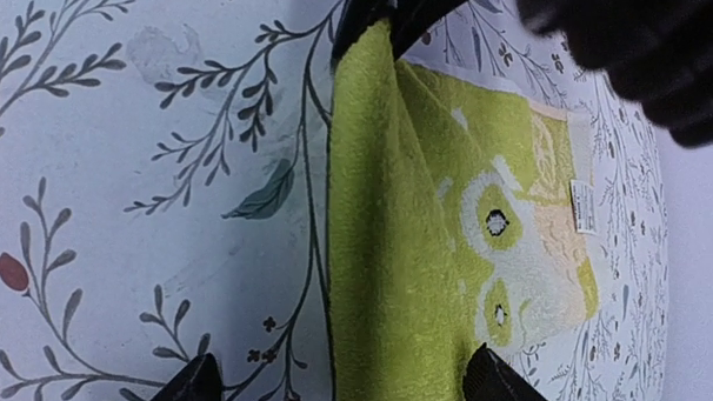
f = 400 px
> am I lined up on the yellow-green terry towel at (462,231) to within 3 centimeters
No.
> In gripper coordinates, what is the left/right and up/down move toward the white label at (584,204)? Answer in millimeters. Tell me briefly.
Move the gripper 151 millimeters right and 24 millimeters down.
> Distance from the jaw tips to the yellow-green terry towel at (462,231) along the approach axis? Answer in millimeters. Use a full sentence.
The approach depth from the fingertips to the yellow-green terry towel at (462,231) is about 54 millimeters.
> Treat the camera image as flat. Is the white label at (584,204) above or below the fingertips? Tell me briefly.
In the camera image, the white label at (584,204) is above the fingertips.
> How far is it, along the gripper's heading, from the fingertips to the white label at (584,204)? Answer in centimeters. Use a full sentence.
The forward distance from the fingertips along the gripper's pointing direction to the white label at (584,204) is 12.2 centimeters.
